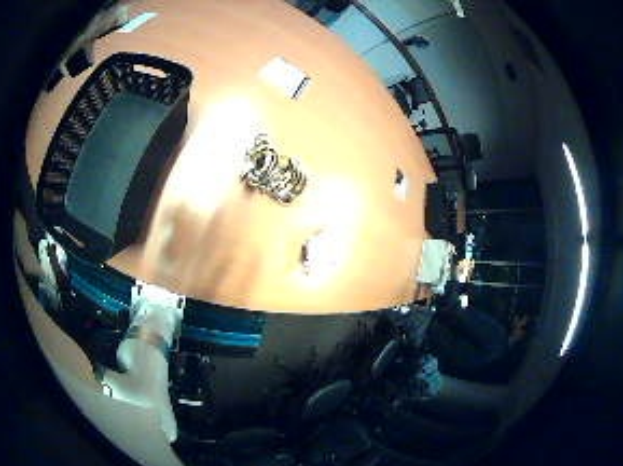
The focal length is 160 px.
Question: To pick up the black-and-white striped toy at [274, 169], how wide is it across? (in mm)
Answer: Maybe 156 mm.

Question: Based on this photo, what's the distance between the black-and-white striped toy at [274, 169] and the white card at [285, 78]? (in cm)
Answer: About 38.8 cm.

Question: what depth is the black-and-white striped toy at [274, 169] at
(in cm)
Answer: About 34.2 cm.

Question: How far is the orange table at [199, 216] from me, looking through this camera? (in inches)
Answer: That's 12.6 in.

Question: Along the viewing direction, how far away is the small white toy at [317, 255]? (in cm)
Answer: Somewhere near 41.5 cm.

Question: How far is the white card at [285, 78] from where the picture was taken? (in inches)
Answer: The white card at [285, 78] sits about 17.2 in away.

